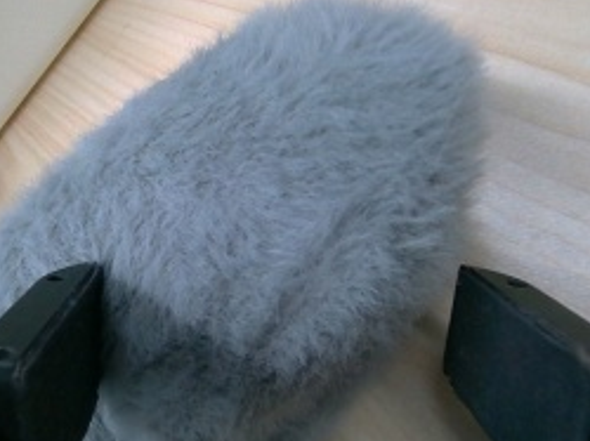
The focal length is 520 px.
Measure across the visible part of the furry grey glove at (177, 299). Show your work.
Physical size ≈ 8.5 cm
Opposite edges: (47, 176), (319, 434)
Apparent size = √((319 - 47)² + (434 - 176)²) = 375 px
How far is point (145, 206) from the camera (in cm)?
9.3
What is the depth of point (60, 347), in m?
0.074
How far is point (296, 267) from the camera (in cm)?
8.3
